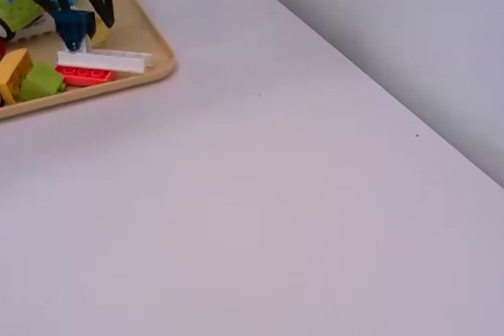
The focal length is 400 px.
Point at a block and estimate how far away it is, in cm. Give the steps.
Location: (44, 81)
Edges: (22, 84), (62, 75)
Apparent size = sqrt((62 - 22)^2 + (84 - 75)^2) = 41 px
Physical size: about 4.0 cm
Depth = focal length * physical size / apparent size = 400 * 4.0 / 41 = 39.0 cm
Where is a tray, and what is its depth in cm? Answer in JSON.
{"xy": [134, 32], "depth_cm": 50.1}
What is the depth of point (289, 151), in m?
0.37
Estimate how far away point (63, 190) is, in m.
0.34
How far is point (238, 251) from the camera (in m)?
0.31
